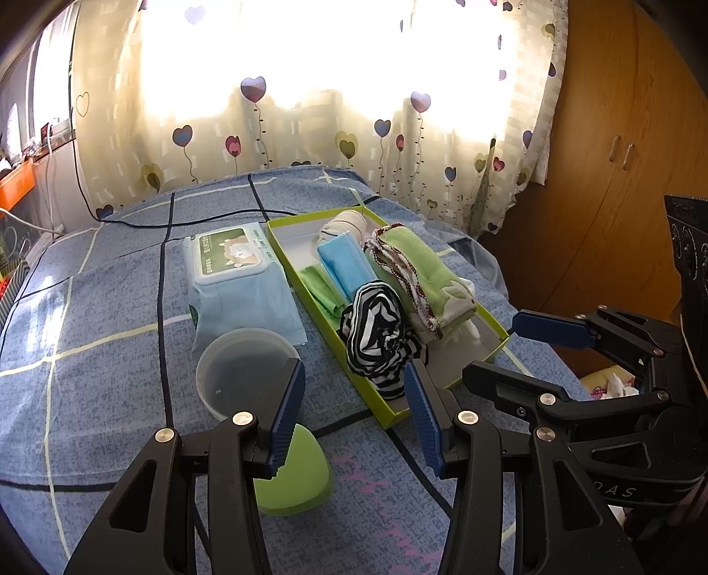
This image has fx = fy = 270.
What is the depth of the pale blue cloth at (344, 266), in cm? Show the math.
Real size ≈ 3.3 cm
Edge pixels: (331, 276), (363, 254)
Size in pixels = √((363 − 331)² + (276 − 254)²) = 39 px
Depth = focal length × real size / size in pixels = 270 × 3.3 / 39 = 22.8 cm
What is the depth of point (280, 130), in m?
0.501
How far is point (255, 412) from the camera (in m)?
0.080
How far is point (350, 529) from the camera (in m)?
0.133
